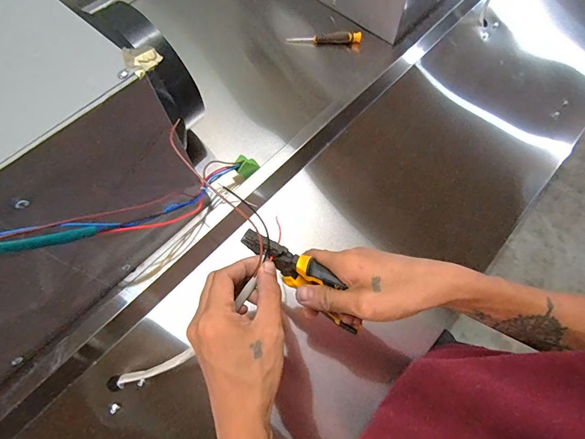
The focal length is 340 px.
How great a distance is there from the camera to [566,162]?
68.43 inches

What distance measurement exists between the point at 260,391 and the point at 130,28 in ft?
1.215

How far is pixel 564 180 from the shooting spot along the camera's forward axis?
67.20 inches

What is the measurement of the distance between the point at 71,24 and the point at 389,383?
745 mm

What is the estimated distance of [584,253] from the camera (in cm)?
154.5

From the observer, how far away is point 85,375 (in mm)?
422

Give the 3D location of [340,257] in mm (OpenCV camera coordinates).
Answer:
(45, 36, 320)

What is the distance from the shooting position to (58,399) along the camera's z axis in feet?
1.335

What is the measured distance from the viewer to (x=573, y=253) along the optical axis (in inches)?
60.68

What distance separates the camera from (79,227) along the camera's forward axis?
29.5 cm

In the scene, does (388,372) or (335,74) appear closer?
(388,372)

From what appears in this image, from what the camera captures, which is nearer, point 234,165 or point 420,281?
point 420,281

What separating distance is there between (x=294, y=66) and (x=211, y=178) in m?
0.524

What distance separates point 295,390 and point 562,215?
1662 mm

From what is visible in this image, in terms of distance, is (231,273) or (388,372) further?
(388,372)

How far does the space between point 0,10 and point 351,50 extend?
0.487 m

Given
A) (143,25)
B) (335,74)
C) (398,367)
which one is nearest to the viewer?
(143,25)

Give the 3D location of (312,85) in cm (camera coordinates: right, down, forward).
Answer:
(5.0, -33.0, 84.7)

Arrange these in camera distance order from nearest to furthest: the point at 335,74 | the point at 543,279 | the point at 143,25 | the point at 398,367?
the point at 143,25, the point at 398,367, the point at 335,74, the point at 543,279

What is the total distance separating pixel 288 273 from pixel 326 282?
0.041 m

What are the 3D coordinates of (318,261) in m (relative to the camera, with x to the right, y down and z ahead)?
(0.026, 0.042, 0.338)

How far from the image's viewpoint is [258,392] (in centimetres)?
27.0

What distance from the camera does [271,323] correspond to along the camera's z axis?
0.295m
